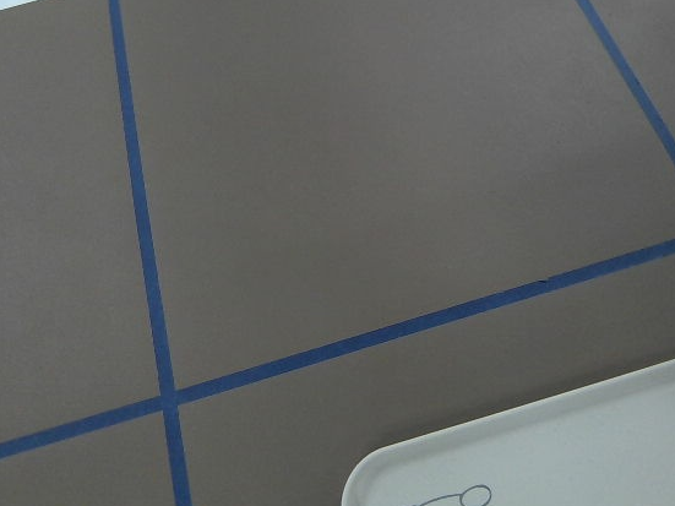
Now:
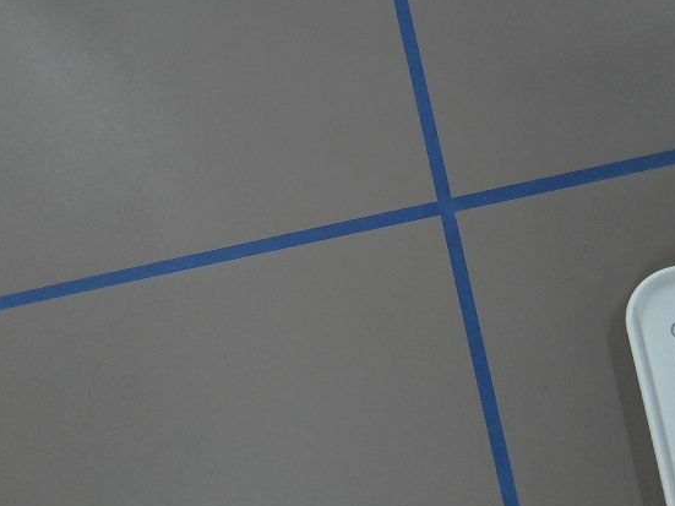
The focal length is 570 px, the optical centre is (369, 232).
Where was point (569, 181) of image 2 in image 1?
[291, 365]
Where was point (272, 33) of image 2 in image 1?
[16, 238]
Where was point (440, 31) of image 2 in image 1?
[174, 229]
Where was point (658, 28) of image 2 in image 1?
[369, 217]
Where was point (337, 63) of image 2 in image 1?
[74, 263]
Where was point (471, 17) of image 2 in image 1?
[203, 216]
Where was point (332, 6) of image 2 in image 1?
[76, 212]
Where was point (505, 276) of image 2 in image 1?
[226, 472]
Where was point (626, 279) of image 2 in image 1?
[349, 465]
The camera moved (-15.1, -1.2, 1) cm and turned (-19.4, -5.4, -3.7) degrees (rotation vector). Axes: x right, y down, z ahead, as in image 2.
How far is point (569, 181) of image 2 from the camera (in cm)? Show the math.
In image 1: (291, 365)
Lens distortion: small
Corrected for the turn = (291, 365) rotated by (19.4, 5.4, 3.7) degrees = (345, 166)
Parallax in x = 345 - 569 = -224 px
Pixels from centre = 345 - 369 = -24 px
Depth = (focal length * move right - pixels from centre * move ahead) / parallax = (570 * (-15.1) - (-24) * 1) / (-224) = (-8607 - (-24)) / (-224) = -8583 / (-224) = 38.3 cm
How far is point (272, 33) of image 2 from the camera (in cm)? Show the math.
In image 1: (16, 238)
Lens distortion: small
Corrected for the turn = (16, 238) rotated by (19.4, 5.4, 3.7) degrees = (75, 21)
Parallax in x = 75 - 272 = -197 px
Pixels from centre = 75 - 369 = -294 px
Depth = (focal length * move right - pixels from centre * move ahead) / parallax = (570 * (-15.1) - (-294) * 1) / (-197) = (-8607 - (-294)) / (-197) = -8313 / (-197) = 42.2 cm
